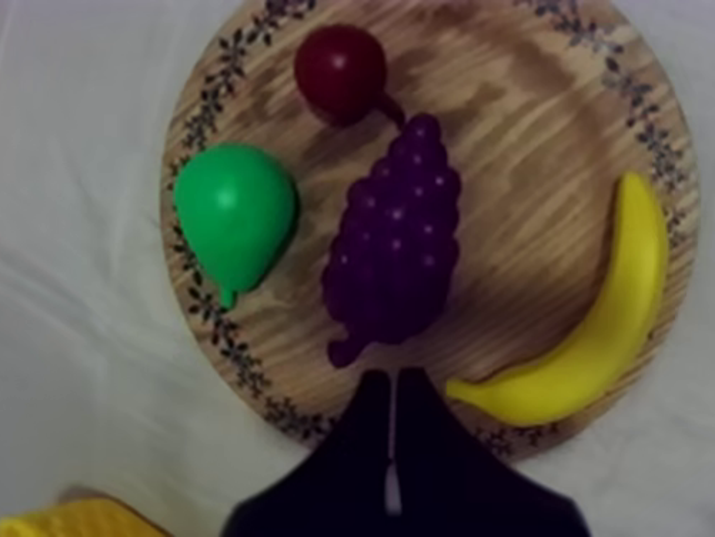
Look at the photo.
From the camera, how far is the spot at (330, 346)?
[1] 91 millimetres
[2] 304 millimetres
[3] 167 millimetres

2

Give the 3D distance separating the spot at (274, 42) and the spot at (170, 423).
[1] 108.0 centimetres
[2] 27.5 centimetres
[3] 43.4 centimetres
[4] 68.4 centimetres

2

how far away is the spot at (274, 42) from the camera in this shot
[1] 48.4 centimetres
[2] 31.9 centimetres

2

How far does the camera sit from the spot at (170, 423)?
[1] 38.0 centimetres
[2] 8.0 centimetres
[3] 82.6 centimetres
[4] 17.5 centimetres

1

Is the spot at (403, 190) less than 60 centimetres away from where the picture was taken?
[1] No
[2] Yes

2

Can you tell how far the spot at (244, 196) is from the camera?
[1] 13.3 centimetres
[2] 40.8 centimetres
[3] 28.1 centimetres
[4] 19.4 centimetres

3

